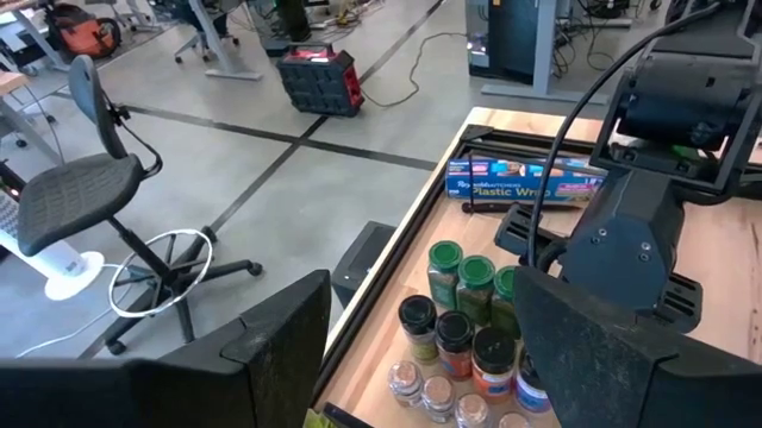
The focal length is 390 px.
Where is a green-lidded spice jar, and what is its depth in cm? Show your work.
Pixel: (478, 268)
Edges: (458, 288), (492, 291)
Apparent size = √((492 − 458)² + (291 − 288)²) = 34 px
Actual size ≈ 4.1 cm
Distance = focal length × actual size / apparent size = 390 × 4.1 / 34 = 47.0 cm
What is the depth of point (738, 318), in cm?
51.6
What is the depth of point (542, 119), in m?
0.89
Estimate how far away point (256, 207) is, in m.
2.14
